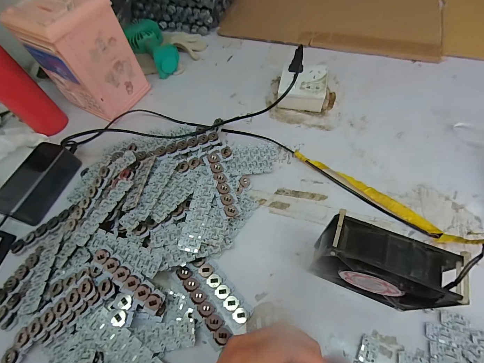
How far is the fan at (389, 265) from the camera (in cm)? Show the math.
Opposite edges: (315, 242), (469, 300)
True size ≈ 18.0 cm
Size in the image = √((469 - 315)² + (300 - 242)²) = 165 px
Focal length ≈ 250 px
Distance = focal length · true size / size in the image = 250 · 18.0 / 165 = 27.3 cm
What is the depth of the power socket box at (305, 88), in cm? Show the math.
Opposite edges: (277, 89), (326, 89)
True size ≈ 9.5 cm
Size in the image = 326 - 277 = 49 px
Distance = focal length · true size / size in the image = 250 · 9.5 / 49 = 48.5 cm
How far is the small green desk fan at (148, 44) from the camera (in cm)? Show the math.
Opposite edges: (131, 23), (173, 73)
True size ≈ 15.1 cm
Size in the image = √((173 - 131)² + (73 - 23)²) = 65 px
Distance = focal length · true size / size in the image = 250 · 15.1 / 65 = 58.1 cm
